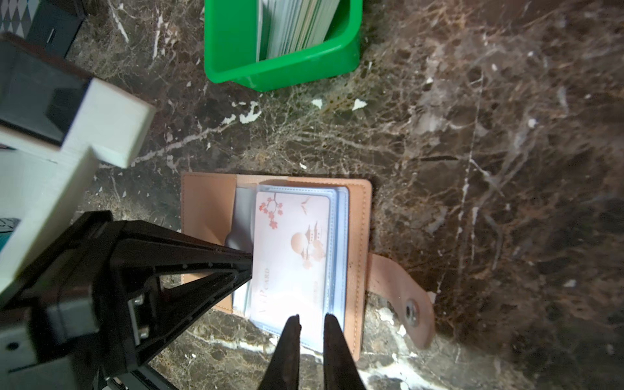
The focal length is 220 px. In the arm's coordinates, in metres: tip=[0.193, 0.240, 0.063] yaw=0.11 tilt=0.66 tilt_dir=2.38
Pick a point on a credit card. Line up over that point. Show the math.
Credit card: pixel (293, 243)
Spot straight below the gripper: (339, 293)
Offset right in the picture ≈ -0.029 m
Offset up in the picture ≈ 0.027 m
Picture right, in the arm's axes = (cos(yaw), sin(yaw)) = (cos(0.11), sin(0.11)) = (0.994, 0.110)
Picture up, in the arm's axes = (-sin(yaw), cos(yaw)) = (-0.110, 0.994)
Move = offset right × picture right + offset up × picture up = -0.029 × (0.994, 0.110) + 0.027 × (-0.110, 0.994) = (-0.032, 0.024) m
Goal = tip + move = (0.193, 0.240) + (-0.032, 0.024) = (0.161, 0.264) m
Distance to move = √((-0.032)² + 0.024²) = 0.040 m
Lined up before moving (within 0.02 m)? 0.040 ≥ 0.02, so no
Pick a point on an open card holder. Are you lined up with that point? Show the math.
Open card holder: pixel (357, 215)
Spot straight below the gripper: (339, 293)
Offset right in the picture ≈ 0.011 m
Offset up in the picture ≈ 0.044 m
Picture right, in the arm's axes = (cos(yaw), sin(yaw)) = (cos(0.11), sin(0.11)) = (0.994, 0.110)
Picture up, in the arm's axes = (-sin(yaw), cos(yaw)) = (-0.110, 0.994)
Move = offset right × picture right + offset up × picture up = 0.011 × (0.994, 0.110) + 0.044 × (-0.110, 0.994) = (0.006, 0.045) m
Goal = tip + move = (0.193, 0.240) + (0.006, 0.045) = (0.199, 0.285) m
Distance to move = √(0.006² + 0.045²) = 0.045 m
Lined up (within 0.02 m)? 0.045 ≥ 0.02, so no
